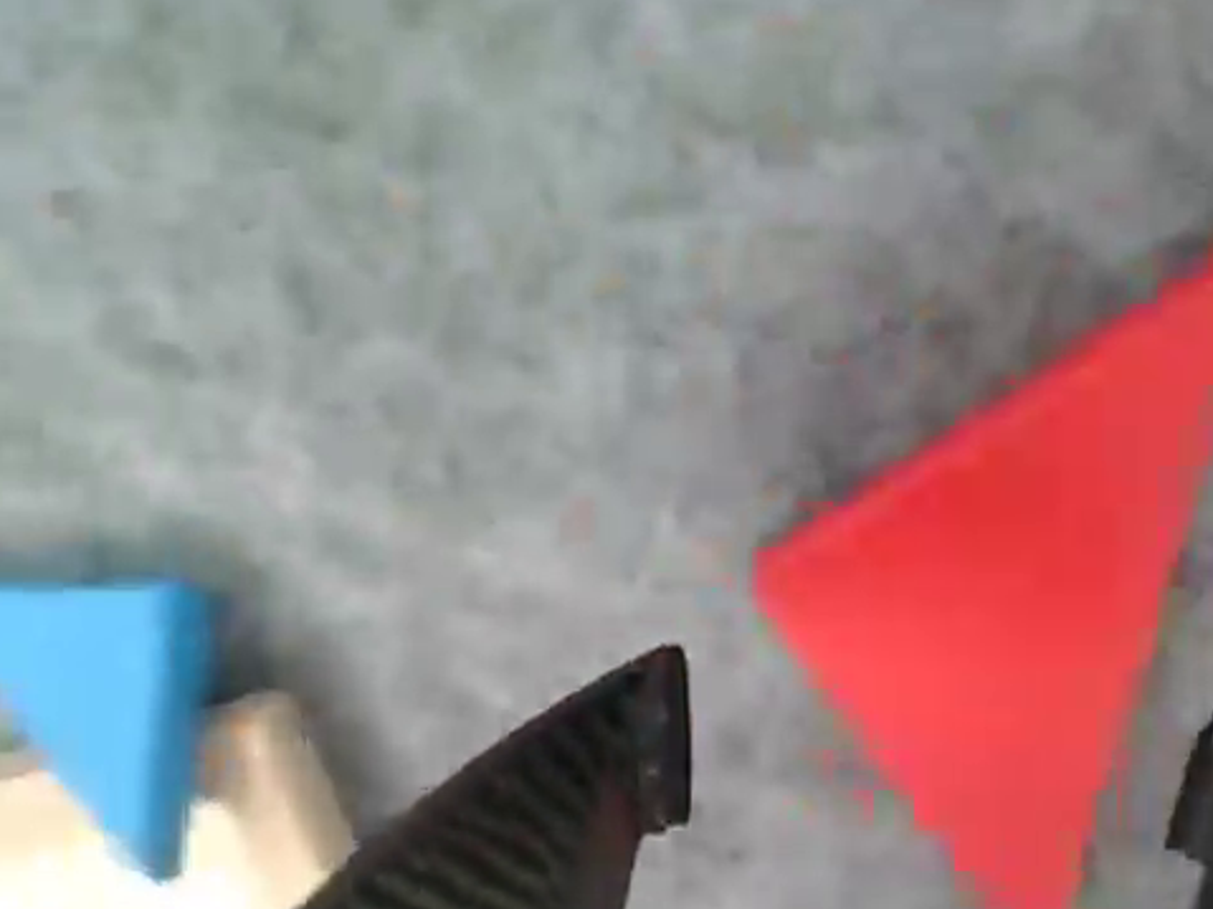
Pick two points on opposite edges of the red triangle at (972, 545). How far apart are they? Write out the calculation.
Real span ≈ 3.9 cm
Opposite edges: (841, 504), (1159, 605)
Span in pixels = √((1159 - 841)² + (605 - 504)²) = 334 px
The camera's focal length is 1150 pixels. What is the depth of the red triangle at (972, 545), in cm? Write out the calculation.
Depth = focal length · real span / span in pixels = 1150 · 3.9 / 334 = 13.4 cm
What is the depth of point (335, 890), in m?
0.088
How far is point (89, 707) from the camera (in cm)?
13.4
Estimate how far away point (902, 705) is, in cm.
14.1
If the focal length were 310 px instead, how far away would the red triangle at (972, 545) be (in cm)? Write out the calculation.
Depth = focal length · real span / span in pixels = 310 · 3.9 / 334 = 3.6 cm
